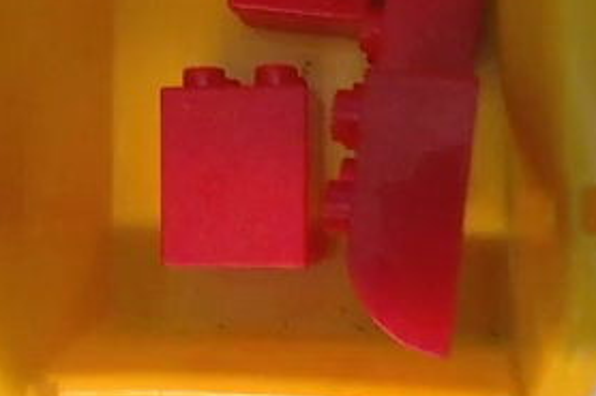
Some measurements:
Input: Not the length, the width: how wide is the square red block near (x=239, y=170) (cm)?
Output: 3.2cm.
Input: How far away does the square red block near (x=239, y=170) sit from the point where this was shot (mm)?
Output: 175mm.
